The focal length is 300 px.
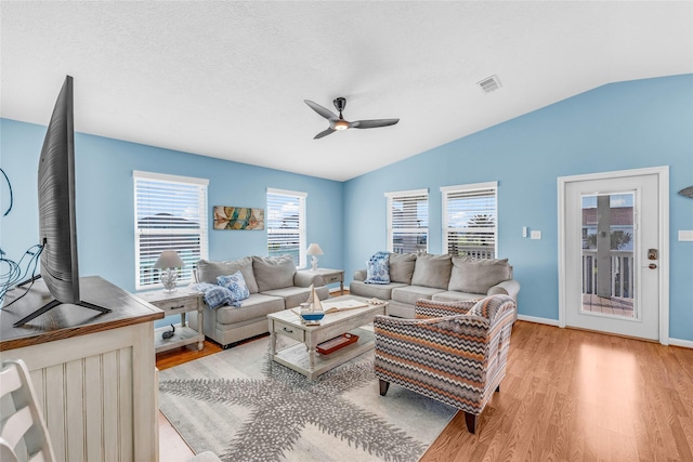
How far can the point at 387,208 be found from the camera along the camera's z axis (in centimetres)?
590

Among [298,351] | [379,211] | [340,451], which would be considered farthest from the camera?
[379,211]

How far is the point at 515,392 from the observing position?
96.5 inches

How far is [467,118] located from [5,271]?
5.53 meters

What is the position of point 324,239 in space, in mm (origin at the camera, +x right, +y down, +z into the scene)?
(-462, 180, 6273)

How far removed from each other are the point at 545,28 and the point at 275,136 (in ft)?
10.1

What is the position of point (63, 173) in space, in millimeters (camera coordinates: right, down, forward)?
(-994, -202, 1060)

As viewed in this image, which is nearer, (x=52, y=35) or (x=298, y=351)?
(x=52, y=35)

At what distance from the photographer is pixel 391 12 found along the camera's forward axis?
2195mm

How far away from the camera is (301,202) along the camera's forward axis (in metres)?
5.88

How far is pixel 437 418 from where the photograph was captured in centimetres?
213

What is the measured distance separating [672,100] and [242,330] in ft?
17.9

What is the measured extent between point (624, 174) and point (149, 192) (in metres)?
5.86

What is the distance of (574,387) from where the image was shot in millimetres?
2510

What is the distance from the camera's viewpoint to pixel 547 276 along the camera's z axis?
4164mm

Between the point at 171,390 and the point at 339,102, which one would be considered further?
the point at 339,102

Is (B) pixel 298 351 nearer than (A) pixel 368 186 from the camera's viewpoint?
Yes

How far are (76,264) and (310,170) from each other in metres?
4.74

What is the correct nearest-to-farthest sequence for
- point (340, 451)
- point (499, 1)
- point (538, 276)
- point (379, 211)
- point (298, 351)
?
1. point (340, 451)
2. point (499, 1)
3. point (298, 351)
4. point (538, 276)
5. point (379, 211)

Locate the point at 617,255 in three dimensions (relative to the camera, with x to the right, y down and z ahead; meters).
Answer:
(3.33, 0.31, 3.70)

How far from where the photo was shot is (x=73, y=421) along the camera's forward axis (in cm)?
104

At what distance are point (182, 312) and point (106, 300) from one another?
2.00 meters

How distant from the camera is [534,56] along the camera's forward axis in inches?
116
